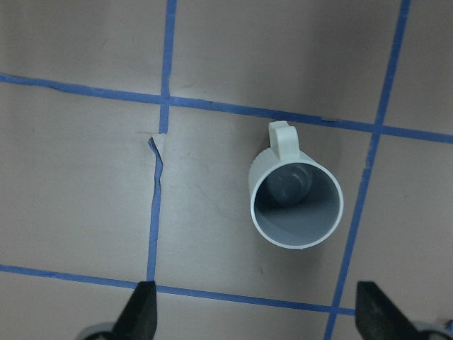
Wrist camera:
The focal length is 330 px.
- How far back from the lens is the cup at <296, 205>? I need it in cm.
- 38.1cm
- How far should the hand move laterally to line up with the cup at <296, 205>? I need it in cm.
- 6.5cm right
